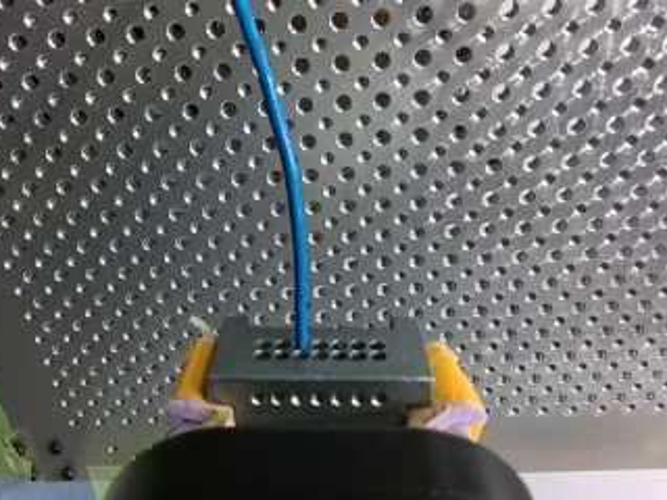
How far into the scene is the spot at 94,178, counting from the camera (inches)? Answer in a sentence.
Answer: The depth is 13.8 inches.
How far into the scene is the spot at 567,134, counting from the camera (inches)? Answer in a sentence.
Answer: The depth is 13.3 inches.
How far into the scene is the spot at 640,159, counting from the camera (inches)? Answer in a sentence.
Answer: The depth is 13.7 inches.
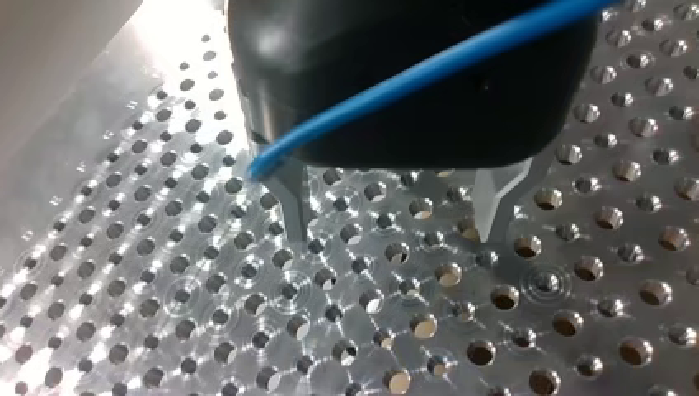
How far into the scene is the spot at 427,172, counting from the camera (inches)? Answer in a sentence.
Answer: The depth is 7.7 inches.
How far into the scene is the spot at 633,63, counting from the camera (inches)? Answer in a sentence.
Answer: The depth is 7.7 inches.
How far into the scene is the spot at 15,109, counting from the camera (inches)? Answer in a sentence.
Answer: The depth is 11.1 inches.
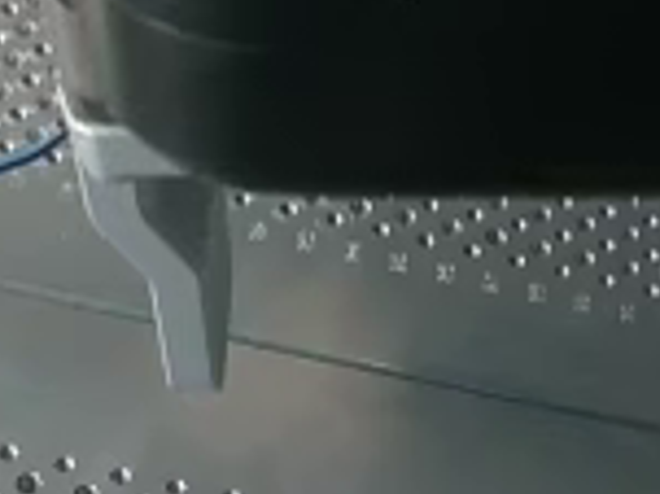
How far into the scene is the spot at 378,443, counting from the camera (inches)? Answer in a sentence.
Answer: The depth is 19.5 inches.
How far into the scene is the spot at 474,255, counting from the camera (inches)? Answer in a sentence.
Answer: The depth is 22.1 inches.
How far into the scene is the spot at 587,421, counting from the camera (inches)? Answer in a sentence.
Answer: The depth is 20.4 inches.
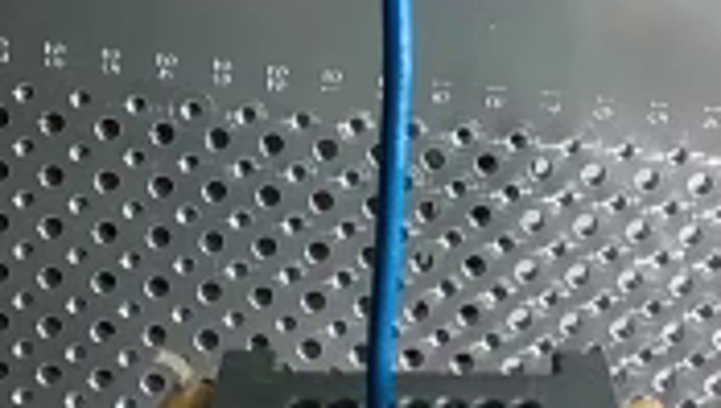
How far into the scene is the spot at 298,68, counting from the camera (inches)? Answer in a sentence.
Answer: The depth is 17.7 inches.
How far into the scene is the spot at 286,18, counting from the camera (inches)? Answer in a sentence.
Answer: The depth is 17.5 inches.
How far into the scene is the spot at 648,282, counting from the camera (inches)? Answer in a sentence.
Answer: The depth is 18.4 inches.
